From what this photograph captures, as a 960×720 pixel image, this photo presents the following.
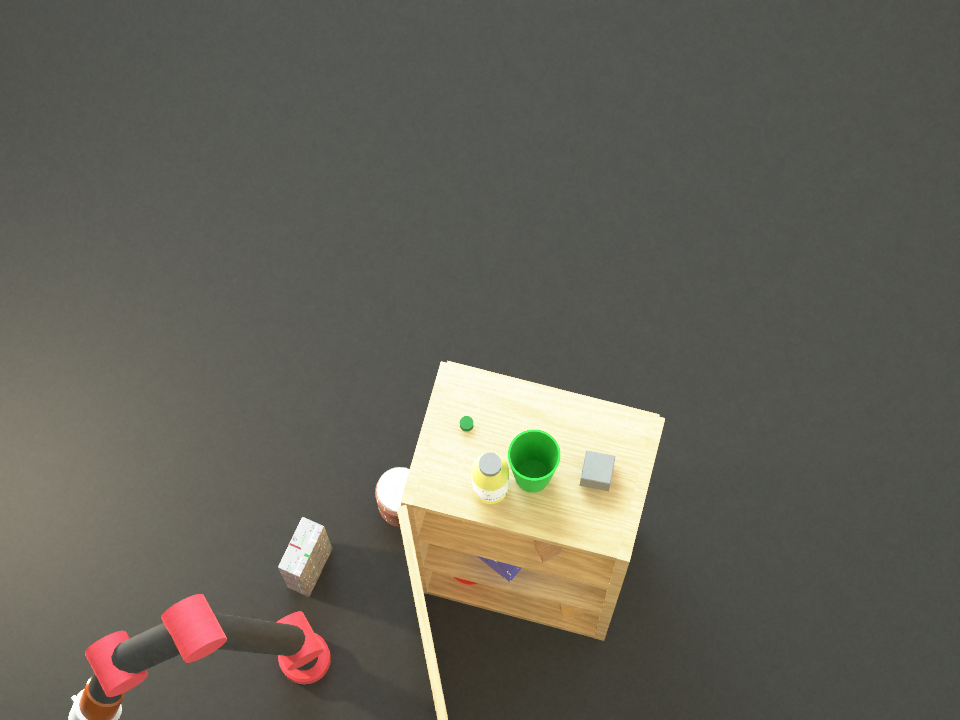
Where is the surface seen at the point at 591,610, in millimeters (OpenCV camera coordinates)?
(174, 392, 2972)

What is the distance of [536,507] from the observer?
2.609 m

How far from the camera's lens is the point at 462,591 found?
3.188m

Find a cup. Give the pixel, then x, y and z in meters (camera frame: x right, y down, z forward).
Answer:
(533,459), at (0.074, 0.137, 2.626)

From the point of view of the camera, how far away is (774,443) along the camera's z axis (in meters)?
3.283

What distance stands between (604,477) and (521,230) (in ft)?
3.027

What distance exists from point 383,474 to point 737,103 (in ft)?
3.182

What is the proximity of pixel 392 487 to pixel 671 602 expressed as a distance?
0.509 m

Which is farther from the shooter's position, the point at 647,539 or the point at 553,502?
the point at 647,539

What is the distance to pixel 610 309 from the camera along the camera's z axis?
3.361 meters

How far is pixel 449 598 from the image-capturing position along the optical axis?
10.470 ft

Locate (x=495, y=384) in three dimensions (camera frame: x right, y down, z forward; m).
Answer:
(0.022, 0.034, 2.665)

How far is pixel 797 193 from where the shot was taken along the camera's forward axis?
3428mm

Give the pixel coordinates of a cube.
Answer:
[546,550]

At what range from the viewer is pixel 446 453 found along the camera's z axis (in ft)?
8.642

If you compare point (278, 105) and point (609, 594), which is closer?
point (609, 594)

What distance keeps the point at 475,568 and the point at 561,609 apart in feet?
0.736

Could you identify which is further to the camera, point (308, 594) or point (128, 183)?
point (128, 183)

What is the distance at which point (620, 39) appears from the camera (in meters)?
3.527
